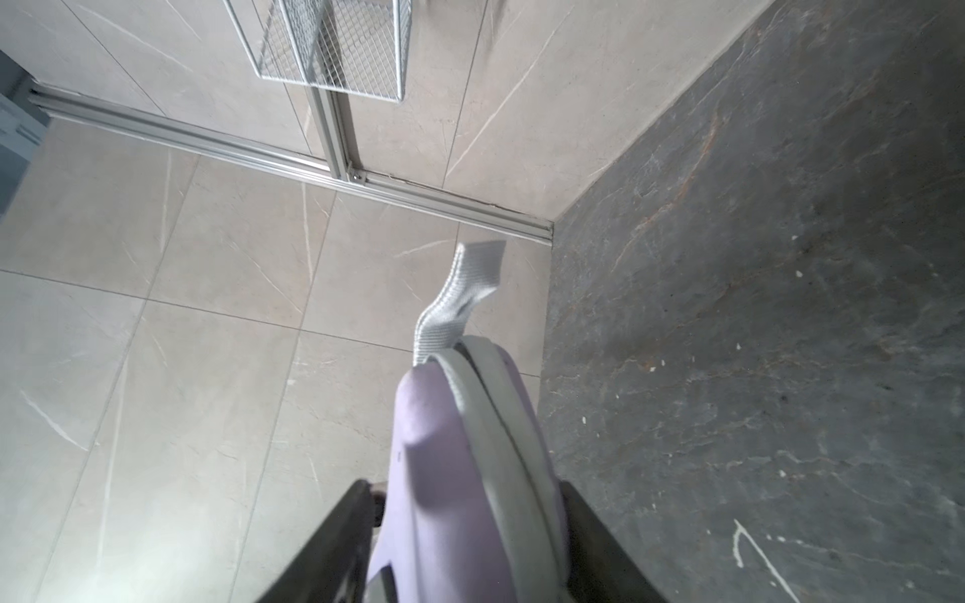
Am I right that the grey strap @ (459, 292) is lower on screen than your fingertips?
No.
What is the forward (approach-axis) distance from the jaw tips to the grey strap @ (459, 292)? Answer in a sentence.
Measured along the approach axis, the fingertips are short of the grey strap @ (459, 292) by 16 millimetres.
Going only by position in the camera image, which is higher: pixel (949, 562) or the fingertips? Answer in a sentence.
In the camera image, the fingertips appear higher than pixel (949, 562).
